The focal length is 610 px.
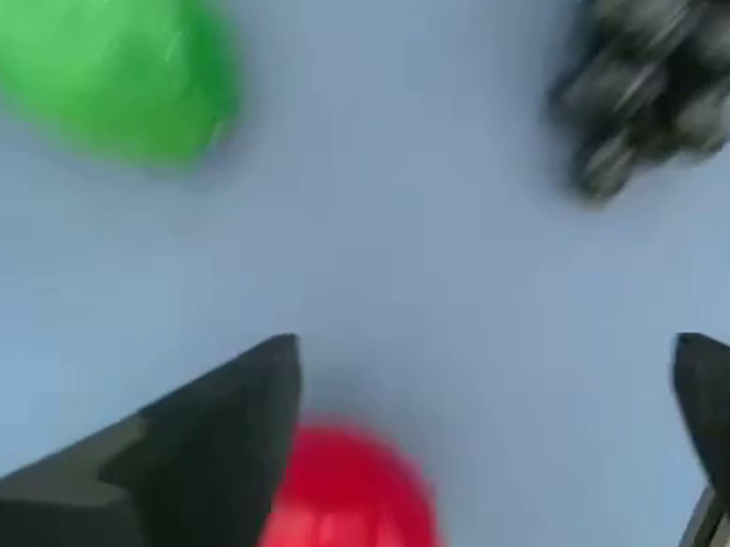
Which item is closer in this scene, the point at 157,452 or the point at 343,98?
the point at 157,452

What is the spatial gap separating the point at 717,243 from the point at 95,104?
0.192 m

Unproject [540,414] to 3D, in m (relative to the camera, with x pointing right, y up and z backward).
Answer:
(0.059, -0.047, -0.200)

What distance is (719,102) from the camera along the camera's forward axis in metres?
0.163

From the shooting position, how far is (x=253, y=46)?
0.578ft

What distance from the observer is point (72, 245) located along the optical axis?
0.591 ft

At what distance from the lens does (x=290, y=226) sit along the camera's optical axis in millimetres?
184

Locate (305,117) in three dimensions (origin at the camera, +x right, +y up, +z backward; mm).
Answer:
(-17, 46, -180)

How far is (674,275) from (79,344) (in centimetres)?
18.8

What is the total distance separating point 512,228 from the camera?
19.1 cm

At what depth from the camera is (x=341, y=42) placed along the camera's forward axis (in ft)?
0.585

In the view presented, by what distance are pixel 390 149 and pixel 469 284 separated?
0.049 m

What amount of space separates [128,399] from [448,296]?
0.100m

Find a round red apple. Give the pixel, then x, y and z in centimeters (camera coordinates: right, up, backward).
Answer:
[347,514], at (-0.4, -5.7, -14.6)

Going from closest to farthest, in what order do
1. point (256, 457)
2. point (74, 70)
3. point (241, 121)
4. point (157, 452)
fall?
1. point (157, 452)
2. point (256, 457)
3. point (74, 70)
4. point (241, 121)

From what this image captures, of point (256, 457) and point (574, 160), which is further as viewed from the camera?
point (574, 160)

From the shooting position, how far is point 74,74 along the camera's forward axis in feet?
0.463

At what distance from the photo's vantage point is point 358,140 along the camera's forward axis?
0.183 meters
